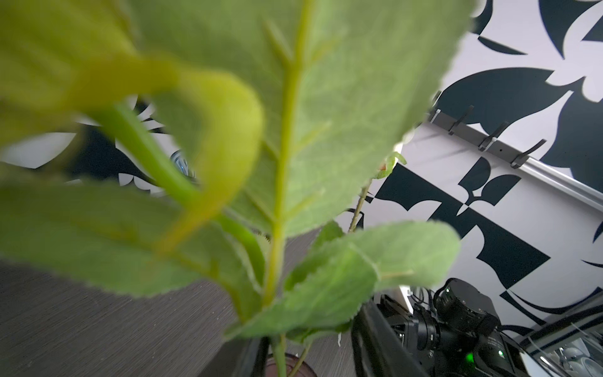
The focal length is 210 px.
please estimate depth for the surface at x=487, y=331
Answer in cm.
32.5 centimeters
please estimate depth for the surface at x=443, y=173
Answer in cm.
60.0 centimeters
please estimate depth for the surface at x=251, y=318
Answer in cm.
6.6 centimeters
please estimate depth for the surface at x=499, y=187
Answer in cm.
54.7 centimeters
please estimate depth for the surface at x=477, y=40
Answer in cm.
50.1 centimeters
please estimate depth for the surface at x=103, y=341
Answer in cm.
32.4 centimeters
